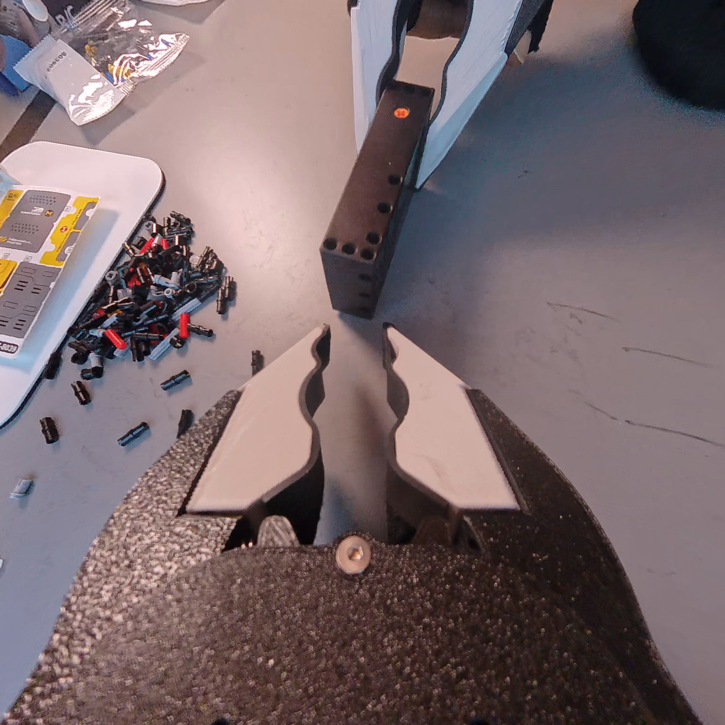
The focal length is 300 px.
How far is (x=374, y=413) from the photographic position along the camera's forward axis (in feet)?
0.525

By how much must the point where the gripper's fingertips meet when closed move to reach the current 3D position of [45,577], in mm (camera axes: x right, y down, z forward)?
(-161, 124, 2)

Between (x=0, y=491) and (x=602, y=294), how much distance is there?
1.157 ft

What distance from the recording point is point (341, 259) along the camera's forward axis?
0.418 feet

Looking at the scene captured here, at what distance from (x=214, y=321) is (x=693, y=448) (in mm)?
255

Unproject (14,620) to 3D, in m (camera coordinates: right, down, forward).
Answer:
(-0.172, 0.127, 0.150)

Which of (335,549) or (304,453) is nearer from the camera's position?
(335,549)

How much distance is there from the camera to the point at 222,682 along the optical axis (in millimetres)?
39

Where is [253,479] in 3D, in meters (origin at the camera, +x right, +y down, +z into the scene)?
(-0.025, 0.026, 0.069)

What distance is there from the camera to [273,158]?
0.229 m

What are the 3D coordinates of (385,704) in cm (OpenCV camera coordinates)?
(0.3, 4.2, 3.8)

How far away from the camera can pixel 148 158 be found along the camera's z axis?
247 millimetres

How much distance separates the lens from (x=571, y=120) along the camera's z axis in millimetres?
202

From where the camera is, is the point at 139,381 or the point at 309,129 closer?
the point at 139,381

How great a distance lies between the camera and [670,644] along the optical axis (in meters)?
0.116

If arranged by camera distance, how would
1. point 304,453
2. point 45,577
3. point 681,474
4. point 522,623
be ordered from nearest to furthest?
point 522,623 → point 304,453 → point 681,474 → point 45,577

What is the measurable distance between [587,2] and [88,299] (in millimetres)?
431

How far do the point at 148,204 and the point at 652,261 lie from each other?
0.328 metres

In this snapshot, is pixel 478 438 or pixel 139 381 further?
pixel 139 381

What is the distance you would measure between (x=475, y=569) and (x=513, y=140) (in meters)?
0.253

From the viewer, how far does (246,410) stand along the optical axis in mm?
88

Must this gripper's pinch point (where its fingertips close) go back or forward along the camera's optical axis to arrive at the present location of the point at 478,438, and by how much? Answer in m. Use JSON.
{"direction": "back", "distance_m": 0.073}

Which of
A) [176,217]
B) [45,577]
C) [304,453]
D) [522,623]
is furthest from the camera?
[176,217]

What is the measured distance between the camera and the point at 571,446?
143 mm

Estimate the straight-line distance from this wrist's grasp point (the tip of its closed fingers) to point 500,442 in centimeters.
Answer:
8.9

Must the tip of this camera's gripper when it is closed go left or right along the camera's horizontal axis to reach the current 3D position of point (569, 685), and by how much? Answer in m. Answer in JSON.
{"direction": "right", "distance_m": 0.027}

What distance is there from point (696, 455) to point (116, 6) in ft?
1.870
